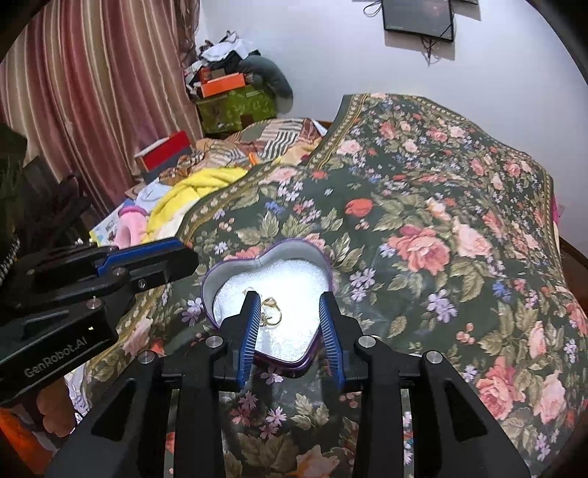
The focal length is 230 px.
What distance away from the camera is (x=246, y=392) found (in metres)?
0.136

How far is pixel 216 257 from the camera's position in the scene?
22.2 centimetres

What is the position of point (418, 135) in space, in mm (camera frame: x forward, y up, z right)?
(483, 288, 354)

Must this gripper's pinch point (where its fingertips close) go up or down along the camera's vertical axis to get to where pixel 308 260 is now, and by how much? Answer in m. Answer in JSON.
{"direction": "up", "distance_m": 0.022}

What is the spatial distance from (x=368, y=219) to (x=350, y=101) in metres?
0.499

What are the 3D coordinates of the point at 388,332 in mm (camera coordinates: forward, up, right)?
(156, -70, 80)

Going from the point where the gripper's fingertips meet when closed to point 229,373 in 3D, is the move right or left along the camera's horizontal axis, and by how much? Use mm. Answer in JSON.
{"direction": "left", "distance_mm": 21}

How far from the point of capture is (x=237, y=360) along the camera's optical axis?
0.073 metres

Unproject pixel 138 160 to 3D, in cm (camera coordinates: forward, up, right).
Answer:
(90.5, 41.2, -73.7)

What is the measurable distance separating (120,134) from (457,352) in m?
1.849

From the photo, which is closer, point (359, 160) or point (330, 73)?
point (359, 160)

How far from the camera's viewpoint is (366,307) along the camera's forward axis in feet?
0.571

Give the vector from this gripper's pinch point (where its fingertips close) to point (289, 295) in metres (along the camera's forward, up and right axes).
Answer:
(0.038, -0.003, 0.001)

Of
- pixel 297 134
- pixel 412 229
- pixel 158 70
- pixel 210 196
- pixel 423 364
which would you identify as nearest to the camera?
pixel 423 364

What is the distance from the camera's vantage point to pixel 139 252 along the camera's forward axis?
112 millimetres

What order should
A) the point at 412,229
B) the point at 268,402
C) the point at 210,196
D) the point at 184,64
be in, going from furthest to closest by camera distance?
the point at 184,64
the point at 210,196
the point at 412,229
the point at 268,402

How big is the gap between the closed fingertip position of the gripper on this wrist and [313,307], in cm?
3.4

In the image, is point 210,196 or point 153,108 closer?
point 210,196

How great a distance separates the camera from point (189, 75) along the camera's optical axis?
1288mm

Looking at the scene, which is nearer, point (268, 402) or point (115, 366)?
point (268, 402)

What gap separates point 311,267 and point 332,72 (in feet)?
4.972

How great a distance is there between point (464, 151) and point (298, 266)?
576 mm

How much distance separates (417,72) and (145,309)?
1.531 m

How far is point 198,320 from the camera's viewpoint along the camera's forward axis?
17.8cm

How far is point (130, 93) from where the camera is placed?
1053mm

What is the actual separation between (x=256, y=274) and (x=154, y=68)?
1824 mm

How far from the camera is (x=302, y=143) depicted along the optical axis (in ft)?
2.945
